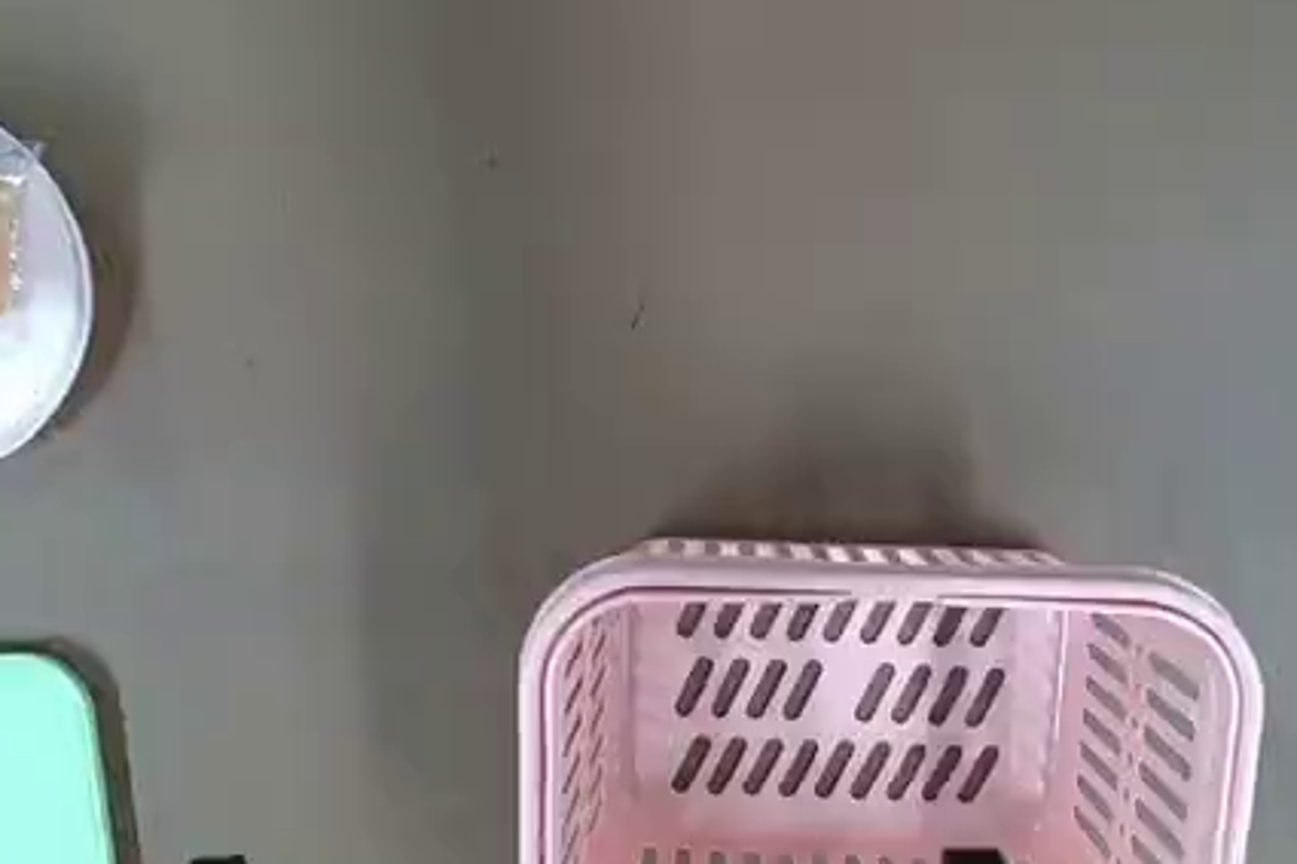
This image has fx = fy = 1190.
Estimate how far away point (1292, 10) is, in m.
0.537
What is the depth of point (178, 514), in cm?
59.5
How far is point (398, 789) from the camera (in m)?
0.611
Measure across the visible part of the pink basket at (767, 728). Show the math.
Real size ~ 27.6 cm
Edge pixels: (524, 795), (1250, 820)
Size in pixels = sqrt((1250 - 524)**2 + (820 - 795)**2) = 726 px
